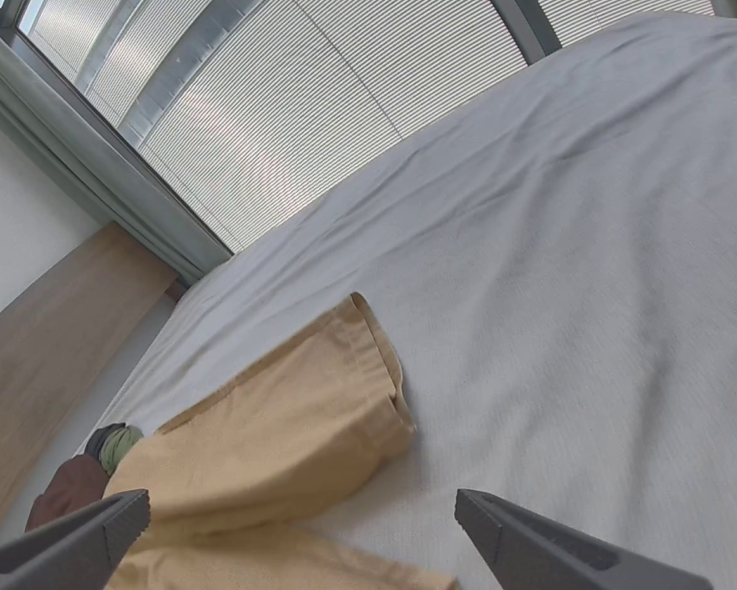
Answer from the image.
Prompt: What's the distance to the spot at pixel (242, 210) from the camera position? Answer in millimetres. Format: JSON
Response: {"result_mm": 1257}

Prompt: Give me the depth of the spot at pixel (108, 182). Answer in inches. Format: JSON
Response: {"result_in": 40.0}

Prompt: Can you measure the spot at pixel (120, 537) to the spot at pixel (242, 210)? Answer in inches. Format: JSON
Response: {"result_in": 52.9}

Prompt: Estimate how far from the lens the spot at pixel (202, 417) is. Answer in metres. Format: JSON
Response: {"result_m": 0.376}

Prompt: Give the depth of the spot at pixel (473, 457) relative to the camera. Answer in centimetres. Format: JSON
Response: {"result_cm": 17.8}

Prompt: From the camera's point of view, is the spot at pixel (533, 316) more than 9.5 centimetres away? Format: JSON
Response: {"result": true}

